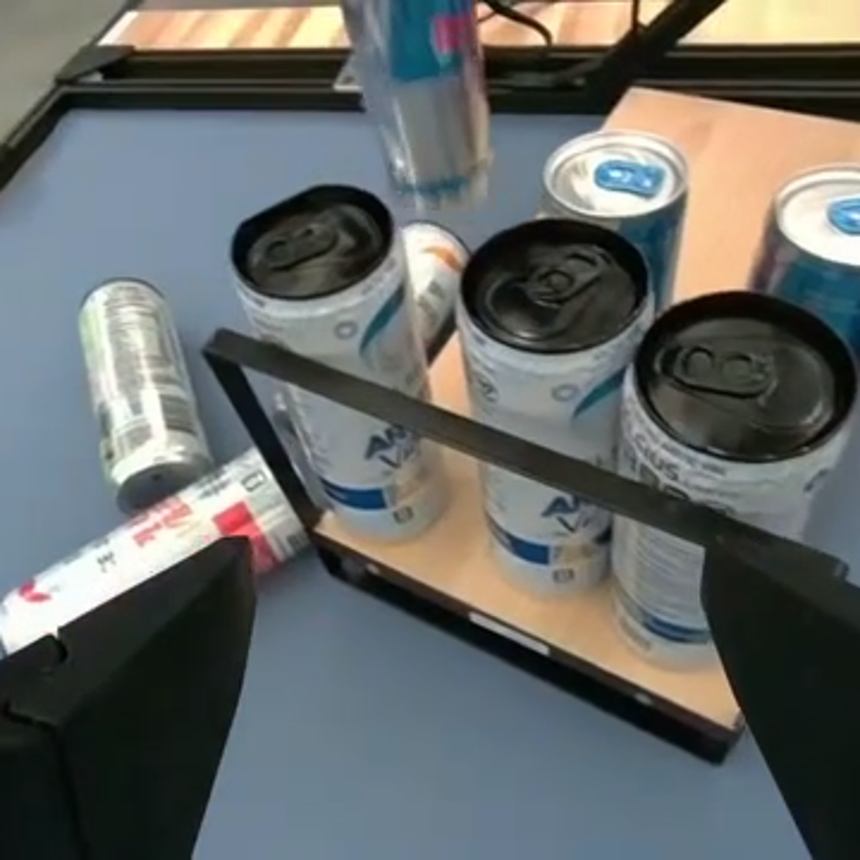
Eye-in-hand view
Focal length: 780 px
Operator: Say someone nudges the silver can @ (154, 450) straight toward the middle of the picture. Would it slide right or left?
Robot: right
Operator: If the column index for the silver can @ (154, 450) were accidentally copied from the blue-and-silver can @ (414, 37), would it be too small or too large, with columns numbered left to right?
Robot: too large
